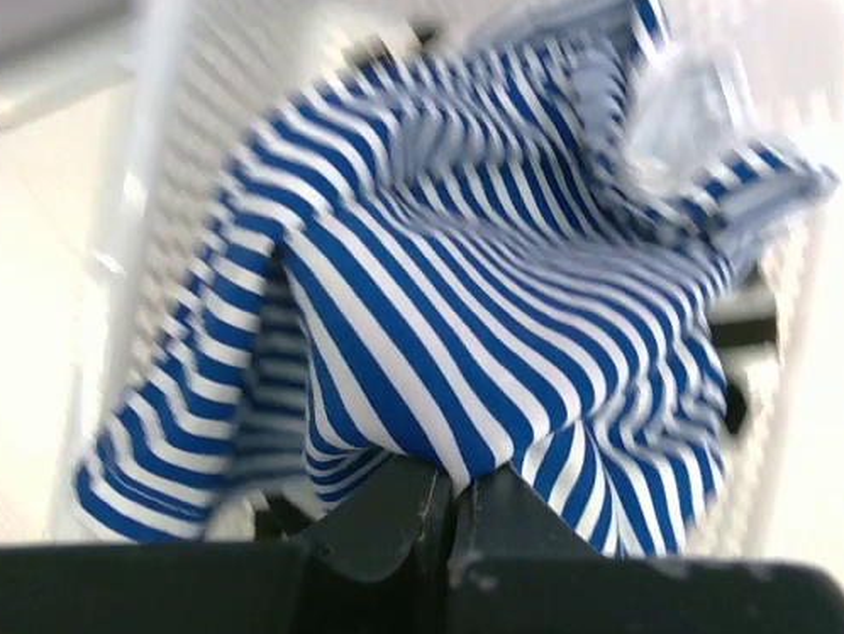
toward the striped garment at (439, 275), the camera-relative depth direction for the white basket at (236, 4): closer
If the robot picked up the white basket at (236, 4), it would carry it to the striped garment at (439, 275) by moving it to the right in the frame.
In this shot, the vertical image direction of the striped garment at (439, 275) with respect to the white basket at (236, 4) is down.
